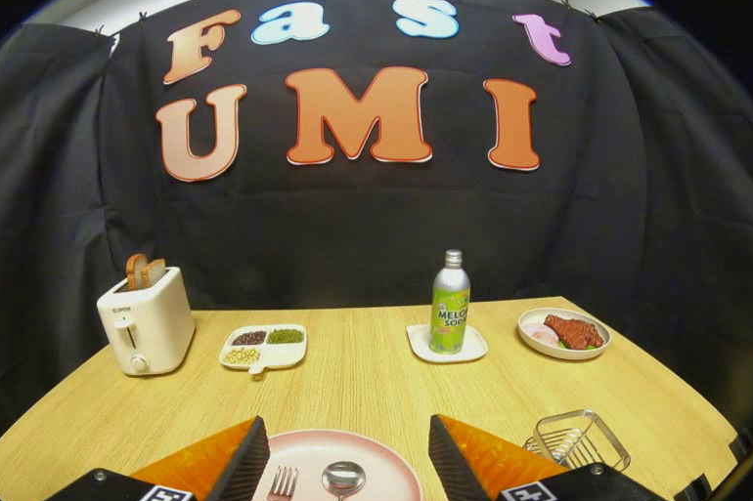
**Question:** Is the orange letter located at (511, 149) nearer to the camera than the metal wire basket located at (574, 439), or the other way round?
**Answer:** the metal wire basket

